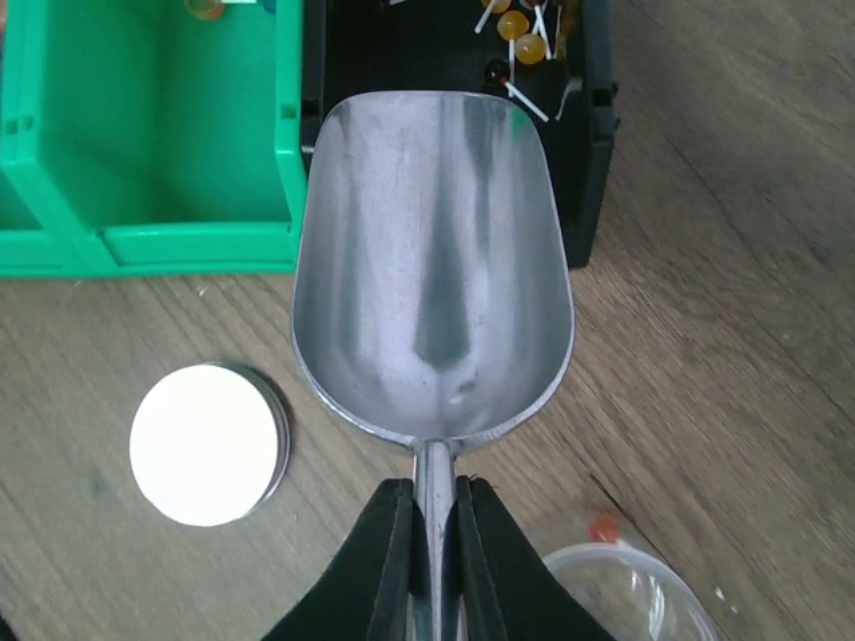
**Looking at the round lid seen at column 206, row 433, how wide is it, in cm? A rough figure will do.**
About 8 cm across.

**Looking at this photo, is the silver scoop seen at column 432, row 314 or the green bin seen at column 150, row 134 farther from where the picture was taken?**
The green bin is farther.

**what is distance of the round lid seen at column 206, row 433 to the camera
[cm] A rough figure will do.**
The depth is 27 cm.

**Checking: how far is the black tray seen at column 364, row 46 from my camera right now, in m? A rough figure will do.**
Estimated at 0.27 m.

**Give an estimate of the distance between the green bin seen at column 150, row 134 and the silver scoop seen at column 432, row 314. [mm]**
It comes to 252 mm.

